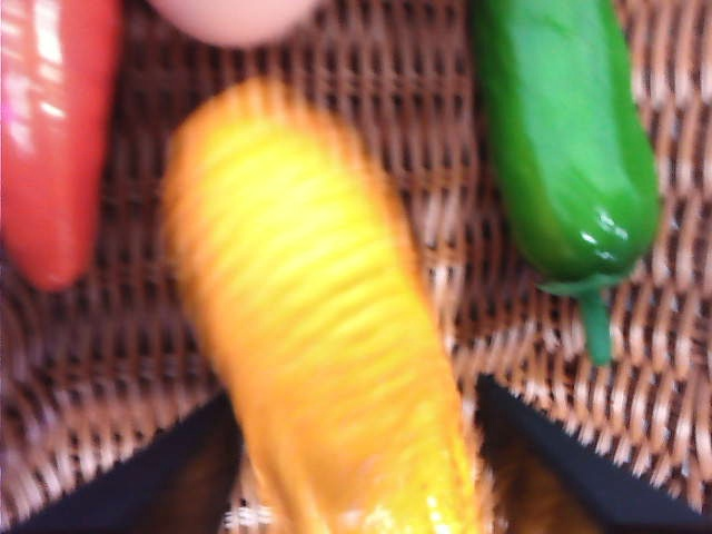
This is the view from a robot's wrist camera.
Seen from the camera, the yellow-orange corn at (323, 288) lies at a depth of 3.5 in.
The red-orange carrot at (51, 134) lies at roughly 3.7 in from the camera.
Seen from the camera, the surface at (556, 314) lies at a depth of 5.7 in.
